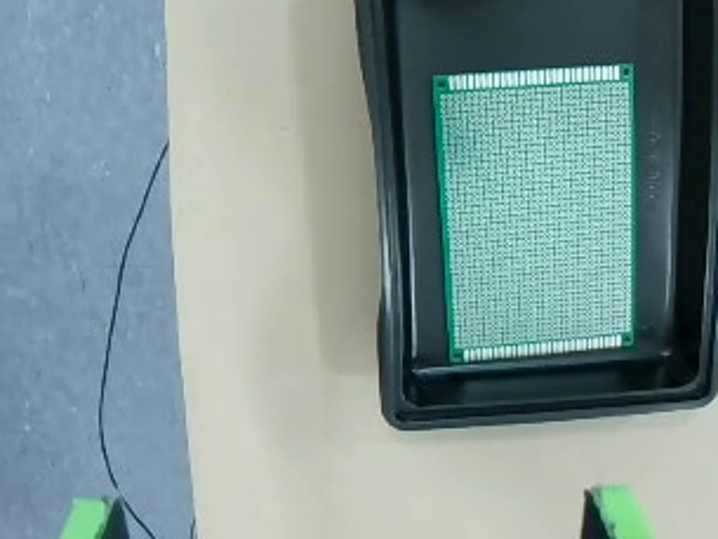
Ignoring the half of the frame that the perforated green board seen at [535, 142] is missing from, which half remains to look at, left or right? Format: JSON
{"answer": "right"}

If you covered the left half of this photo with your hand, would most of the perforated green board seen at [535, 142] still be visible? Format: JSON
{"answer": "yes"}

